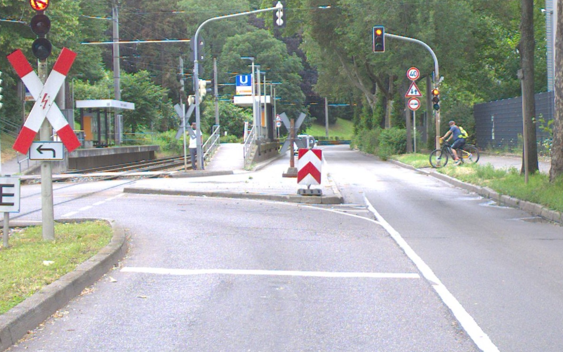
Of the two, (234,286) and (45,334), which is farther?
(234,286)

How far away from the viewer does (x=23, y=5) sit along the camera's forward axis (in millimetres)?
70553

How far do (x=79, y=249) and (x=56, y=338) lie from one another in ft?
19.6

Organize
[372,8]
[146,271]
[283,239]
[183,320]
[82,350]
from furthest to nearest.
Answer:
[372,8] > [283,239] > [146,271] > [183,320] > [82,350]

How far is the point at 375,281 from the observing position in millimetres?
15982

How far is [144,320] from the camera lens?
1250 centimetres

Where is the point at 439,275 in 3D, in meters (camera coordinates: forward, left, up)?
(16.64, -1.62, -1.02)

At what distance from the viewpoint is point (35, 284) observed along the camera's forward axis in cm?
1366

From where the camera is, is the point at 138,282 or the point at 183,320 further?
the point at 138,282

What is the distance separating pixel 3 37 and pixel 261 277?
2274 inches

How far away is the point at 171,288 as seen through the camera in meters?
15.0

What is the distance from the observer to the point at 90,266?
1542 centimetres

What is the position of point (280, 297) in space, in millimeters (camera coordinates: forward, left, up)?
(14182, 13, -1053)

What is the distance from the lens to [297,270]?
1688cm

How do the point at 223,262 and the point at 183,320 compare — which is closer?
the point at 183,320

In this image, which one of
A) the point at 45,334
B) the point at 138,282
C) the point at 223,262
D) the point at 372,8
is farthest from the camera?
the point at 372,8

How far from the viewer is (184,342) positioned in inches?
437

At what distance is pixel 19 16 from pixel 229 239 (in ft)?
168

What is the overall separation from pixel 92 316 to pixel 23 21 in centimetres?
5983

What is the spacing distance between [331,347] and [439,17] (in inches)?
2676

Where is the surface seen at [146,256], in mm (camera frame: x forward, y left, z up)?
(18332, 1526, -894)

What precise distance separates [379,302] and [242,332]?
8.01ft

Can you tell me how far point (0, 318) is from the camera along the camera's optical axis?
1136 cm
